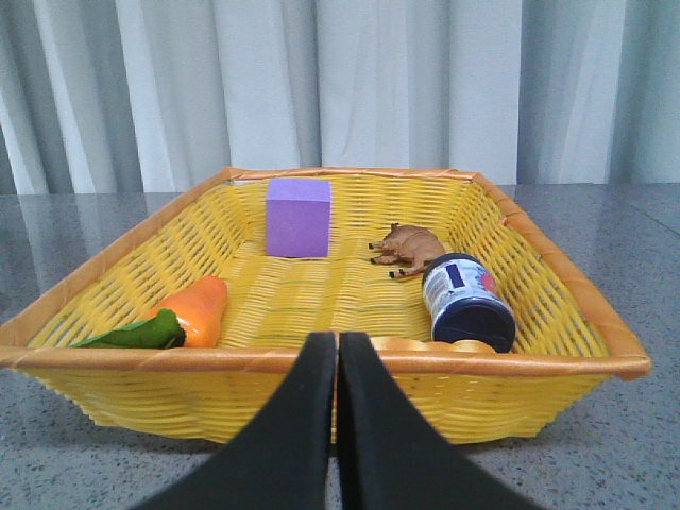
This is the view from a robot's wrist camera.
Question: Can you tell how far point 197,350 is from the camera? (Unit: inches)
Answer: 8.7

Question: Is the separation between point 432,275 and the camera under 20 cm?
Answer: no

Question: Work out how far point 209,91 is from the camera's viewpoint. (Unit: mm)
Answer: 763

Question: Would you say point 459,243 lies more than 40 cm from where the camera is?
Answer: yes

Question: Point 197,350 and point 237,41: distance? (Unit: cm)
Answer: 58.7

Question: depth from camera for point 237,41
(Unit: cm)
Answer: 70.9

